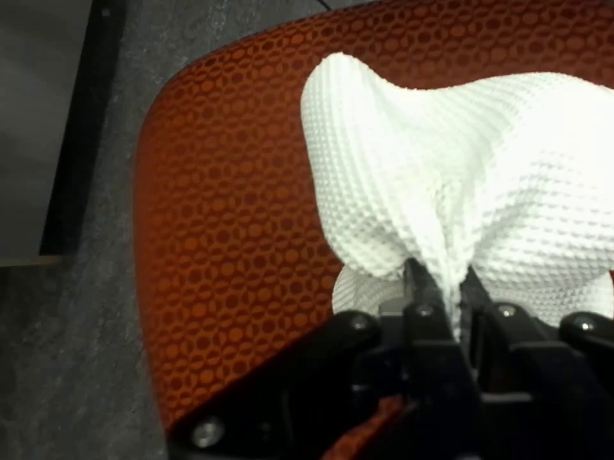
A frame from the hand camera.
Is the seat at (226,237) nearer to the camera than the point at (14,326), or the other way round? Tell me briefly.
Going with the seat at (226,237).
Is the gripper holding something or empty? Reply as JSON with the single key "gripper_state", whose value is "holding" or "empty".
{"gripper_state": "holding"}
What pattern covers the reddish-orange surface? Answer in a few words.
Repeating small circles
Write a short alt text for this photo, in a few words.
Black gripper pinching a white cloth over a reddish-orange seat
